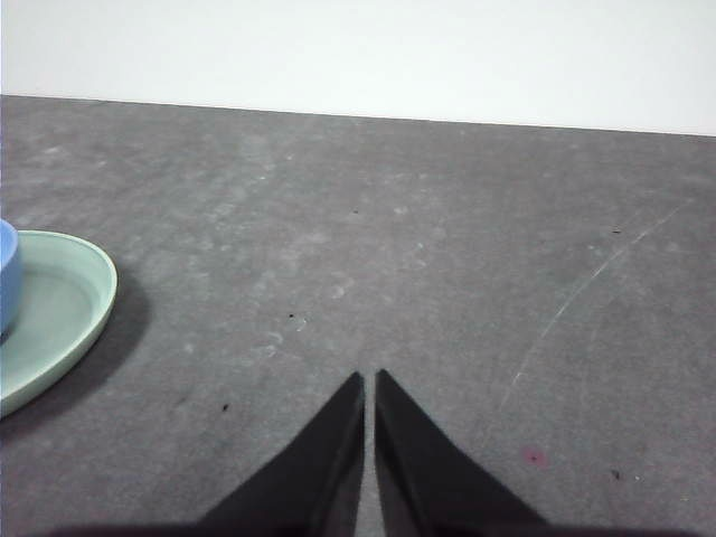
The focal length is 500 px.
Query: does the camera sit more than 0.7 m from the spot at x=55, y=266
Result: no
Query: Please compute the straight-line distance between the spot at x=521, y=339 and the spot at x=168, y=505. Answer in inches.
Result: approximately 8.4 in
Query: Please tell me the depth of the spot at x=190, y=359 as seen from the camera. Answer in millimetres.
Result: approximately 295 mm
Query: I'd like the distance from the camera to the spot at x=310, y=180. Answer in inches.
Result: approximately 20.2 in
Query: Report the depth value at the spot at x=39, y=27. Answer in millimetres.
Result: approximately 689 mm
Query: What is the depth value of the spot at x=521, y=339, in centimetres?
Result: approximately 31.4 cm
